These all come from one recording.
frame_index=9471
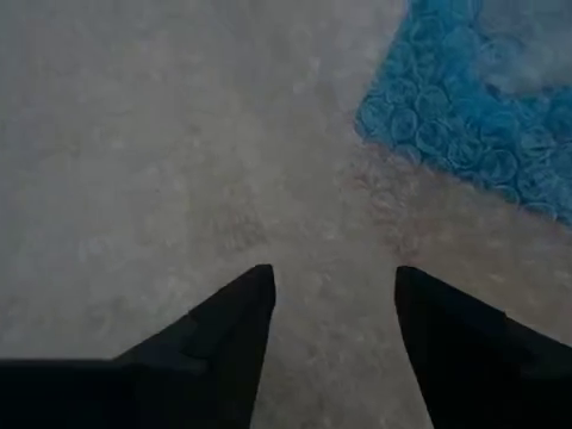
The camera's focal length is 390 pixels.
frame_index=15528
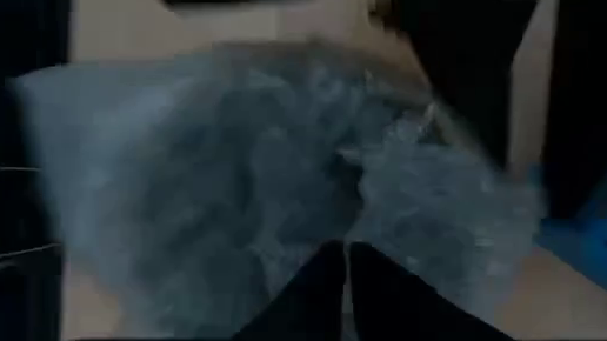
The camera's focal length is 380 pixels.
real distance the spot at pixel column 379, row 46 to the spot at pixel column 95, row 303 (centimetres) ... 22.4
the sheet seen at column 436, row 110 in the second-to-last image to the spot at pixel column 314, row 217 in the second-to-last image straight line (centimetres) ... 6.1
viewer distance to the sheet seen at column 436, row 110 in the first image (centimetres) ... 14.3
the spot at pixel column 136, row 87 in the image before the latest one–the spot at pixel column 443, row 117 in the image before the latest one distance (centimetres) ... 12.9
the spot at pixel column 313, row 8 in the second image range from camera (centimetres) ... 22.7
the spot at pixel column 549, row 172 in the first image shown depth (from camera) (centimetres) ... 14.4
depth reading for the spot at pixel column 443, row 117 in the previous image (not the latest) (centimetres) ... 14.3
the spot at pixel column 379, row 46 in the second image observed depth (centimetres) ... 22.6
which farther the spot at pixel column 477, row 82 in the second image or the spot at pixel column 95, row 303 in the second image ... spot at pixel column 95, row 303 in the second image
